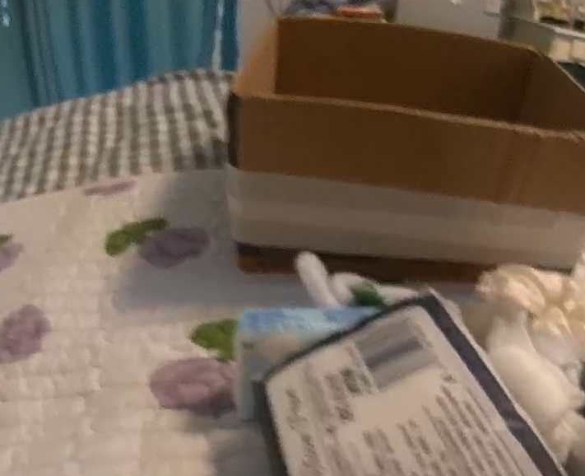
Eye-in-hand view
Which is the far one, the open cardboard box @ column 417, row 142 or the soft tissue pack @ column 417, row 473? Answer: open cardboard box
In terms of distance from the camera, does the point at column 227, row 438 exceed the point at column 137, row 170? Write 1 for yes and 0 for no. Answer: 0
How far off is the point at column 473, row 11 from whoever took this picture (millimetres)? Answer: 1632
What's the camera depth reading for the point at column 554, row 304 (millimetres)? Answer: 231
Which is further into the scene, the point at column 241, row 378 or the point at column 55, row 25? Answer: point at column 55, row 25
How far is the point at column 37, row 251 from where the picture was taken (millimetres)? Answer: 330
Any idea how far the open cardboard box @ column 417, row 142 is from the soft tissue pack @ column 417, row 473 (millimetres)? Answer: 159
